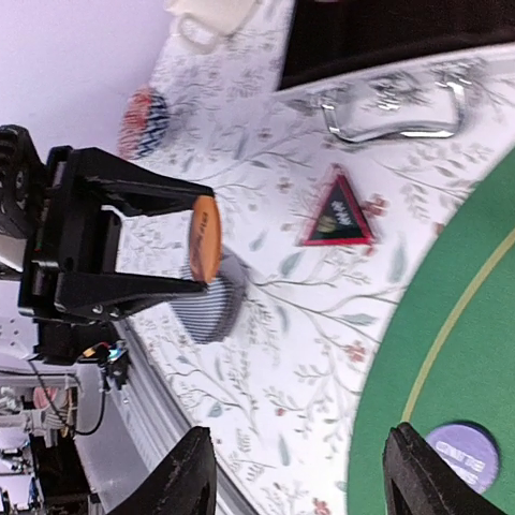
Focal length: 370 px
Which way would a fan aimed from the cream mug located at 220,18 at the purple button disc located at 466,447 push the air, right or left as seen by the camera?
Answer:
right
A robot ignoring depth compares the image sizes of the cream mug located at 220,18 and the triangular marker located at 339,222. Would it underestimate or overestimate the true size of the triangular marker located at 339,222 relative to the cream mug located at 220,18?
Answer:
overestimate
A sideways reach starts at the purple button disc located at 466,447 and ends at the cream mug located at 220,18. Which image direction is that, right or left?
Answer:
left
